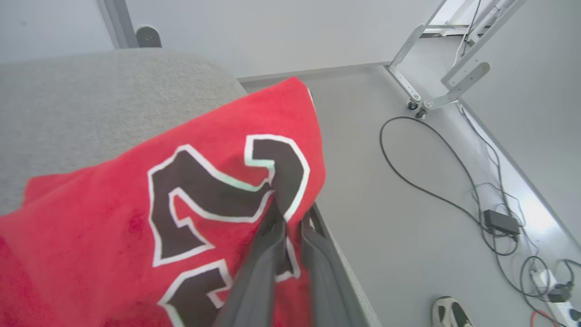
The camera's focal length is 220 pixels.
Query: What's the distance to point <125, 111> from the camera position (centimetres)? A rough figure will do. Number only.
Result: 23
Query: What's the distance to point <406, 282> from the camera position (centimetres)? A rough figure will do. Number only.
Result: 56
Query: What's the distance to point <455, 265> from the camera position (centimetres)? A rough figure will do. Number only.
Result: 63
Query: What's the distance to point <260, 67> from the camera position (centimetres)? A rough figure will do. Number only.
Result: 65
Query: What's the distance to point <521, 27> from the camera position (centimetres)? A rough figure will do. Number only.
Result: 61
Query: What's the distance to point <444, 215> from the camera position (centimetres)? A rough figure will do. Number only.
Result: 69
